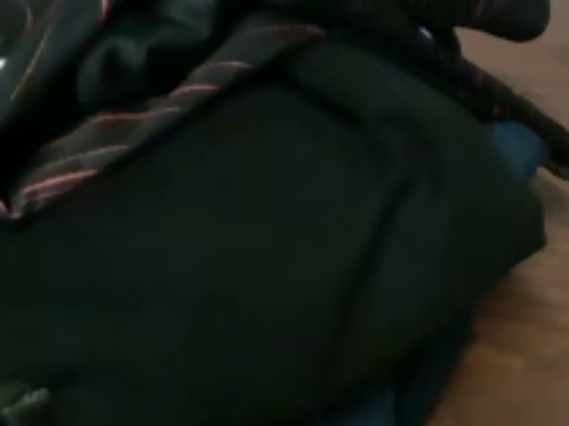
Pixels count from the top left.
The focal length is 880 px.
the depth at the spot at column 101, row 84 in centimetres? 24.1 centimetres
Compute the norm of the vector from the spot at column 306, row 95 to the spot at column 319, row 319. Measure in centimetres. 6.2 centimetres
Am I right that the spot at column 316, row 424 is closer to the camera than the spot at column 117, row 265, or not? no
